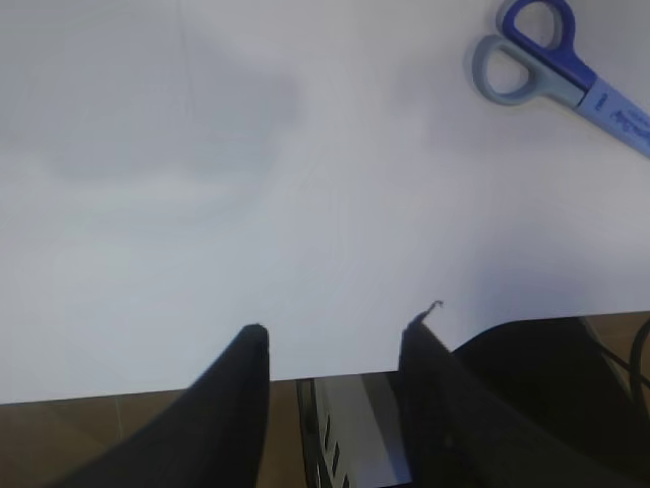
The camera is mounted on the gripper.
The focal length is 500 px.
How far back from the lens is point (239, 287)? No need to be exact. It's roughly 26 cm from the lens.
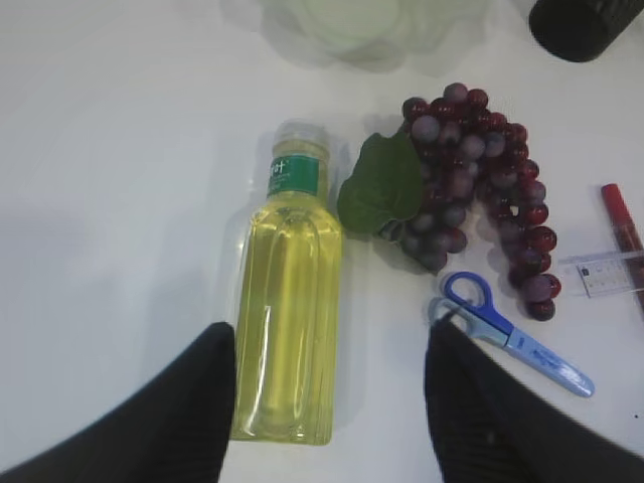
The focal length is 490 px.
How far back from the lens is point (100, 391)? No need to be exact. It's roughly 30 cm from the lens.
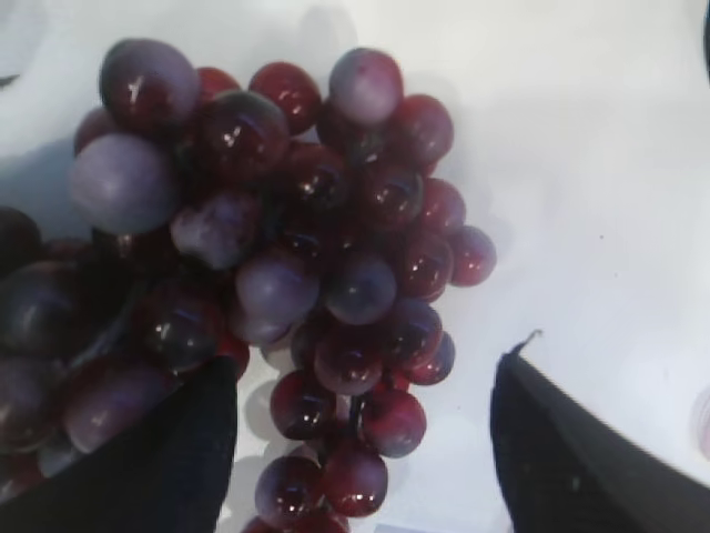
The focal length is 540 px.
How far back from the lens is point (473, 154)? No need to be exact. It's roughly 19 cm from the lens.
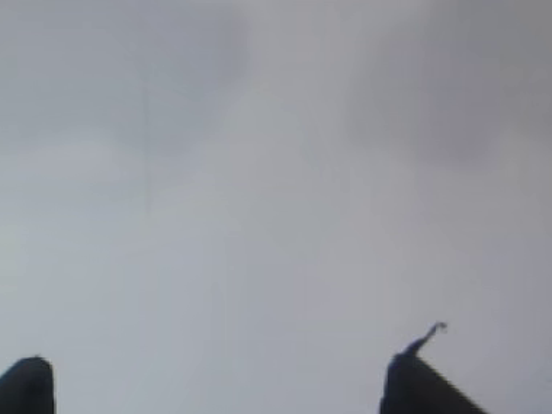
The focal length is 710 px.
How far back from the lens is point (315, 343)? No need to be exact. It's roughly 26 cm from the lens.
